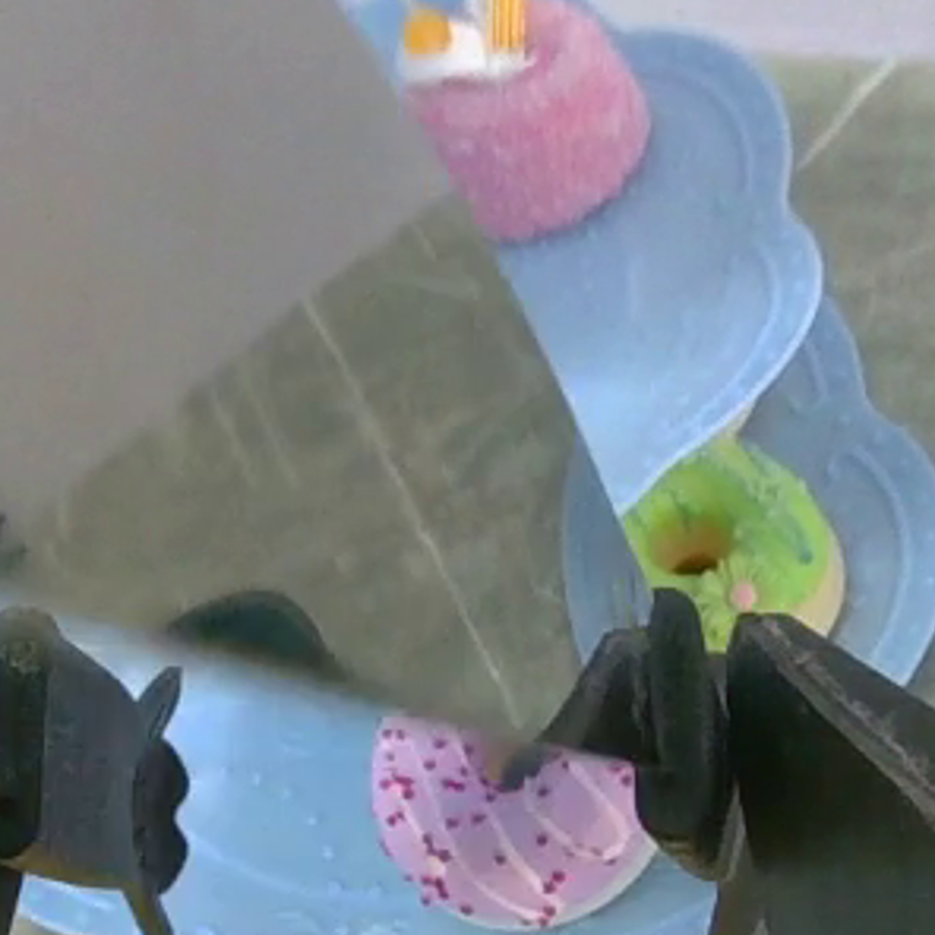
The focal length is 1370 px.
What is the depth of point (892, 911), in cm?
8.3
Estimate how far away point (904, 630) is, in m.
0.313
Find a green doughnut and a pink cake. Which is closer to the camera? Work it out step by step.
Green doughnut: pixel (724, 525), depth ~ 32.0 cm
Pink cake: pixel (519, 857), depth ~ 28.1 cm
Depths: 28.1 < 32.0
Closer: pink cake
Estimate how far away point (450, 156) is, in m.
0.287
